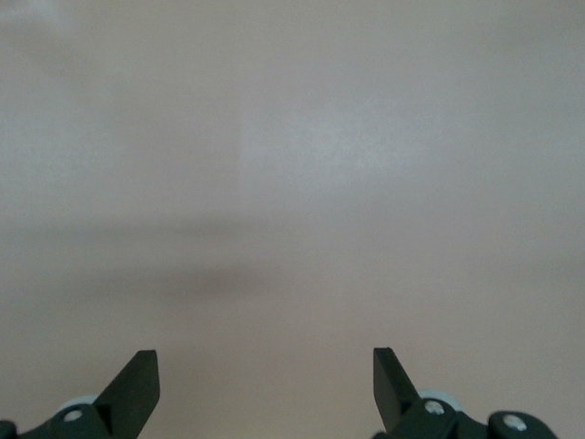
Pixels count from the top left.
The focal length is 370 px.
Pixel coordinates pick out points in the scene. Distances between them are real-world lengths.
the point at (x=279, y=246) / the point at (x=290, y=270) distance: 5 cm
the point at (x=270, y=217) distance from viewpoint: 61 cm
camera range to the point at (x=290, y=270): 63 cm
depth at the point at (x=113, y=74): 58 cm
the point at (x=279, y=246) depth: 62 cm
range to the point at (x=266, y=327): 64 cm
